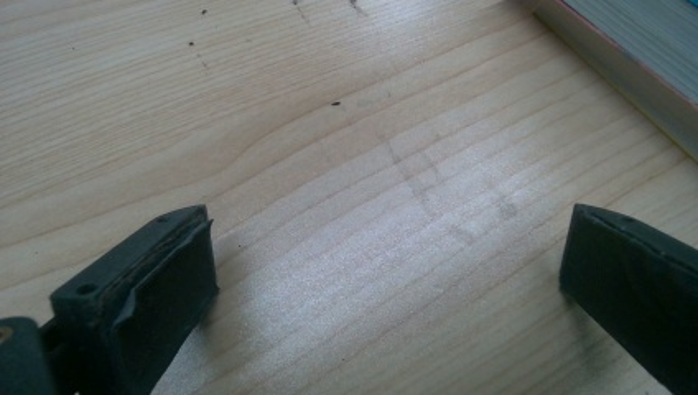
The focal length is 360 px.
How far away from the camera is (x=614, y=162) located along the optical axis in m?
0.113

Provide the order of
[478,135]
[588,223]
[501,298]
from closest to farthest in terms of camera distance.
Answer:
[588,223] → [501,298] → [478,135]

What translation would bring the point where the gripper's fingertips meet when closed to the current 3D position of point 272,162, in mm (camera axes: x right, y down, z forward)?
(-34, -19, 1)

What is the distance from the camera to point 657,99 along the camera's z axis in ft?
0.364

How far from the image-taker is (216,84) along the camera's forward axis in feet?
0.418

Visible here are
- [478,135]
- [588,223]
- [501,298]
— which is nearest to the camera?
[588,223]

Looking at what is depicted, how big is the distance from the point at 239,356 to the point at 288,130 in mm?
69

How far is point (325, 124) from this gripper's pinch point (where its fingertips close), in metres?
0.037

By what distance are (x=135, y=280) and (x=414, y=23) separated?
5.10 inches

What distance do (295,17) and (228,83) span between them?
0.040 metres

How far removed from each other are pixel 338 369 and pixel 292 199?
49 mm

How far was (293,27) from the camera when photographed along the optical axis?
139mm

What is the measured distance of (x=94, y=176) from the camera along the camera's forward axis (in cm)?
11.3

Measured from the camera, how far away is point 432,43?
5.31 inches

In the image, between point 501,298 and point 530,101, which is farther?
point 530,101

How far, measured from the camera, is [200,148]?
11.7 centimetres

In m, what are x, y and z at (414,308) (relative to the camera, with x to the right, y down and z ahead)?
(0.017, 0.030, 0.095)

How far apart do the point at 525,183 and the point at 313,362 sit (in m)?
0.081

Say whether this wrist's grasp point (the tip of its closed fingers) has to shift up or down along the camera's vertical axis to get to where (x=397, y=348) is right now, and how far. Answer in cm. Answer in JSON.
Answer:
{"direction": "down", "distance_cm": 3.1}

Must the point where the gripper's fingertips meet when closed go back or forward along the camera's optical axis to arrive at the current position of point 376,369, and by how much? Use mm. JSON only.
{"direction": "back", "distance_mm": 24}

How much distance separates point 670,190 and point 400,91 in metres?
0.090

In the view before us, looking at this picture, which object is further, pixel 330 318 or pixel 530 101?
pixel 530 101

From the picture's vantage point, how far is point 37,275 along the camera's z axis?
3.95 inches

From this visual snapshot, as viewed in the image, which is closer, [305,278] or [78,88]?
[305,278]

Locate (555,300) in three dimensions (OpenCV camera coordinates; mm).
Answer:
(55, 28, 96)

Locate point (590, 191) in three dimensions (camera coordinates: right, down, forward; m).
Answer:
(0.074, -0.002, 0.109)

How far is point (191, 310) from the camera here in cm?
7.6
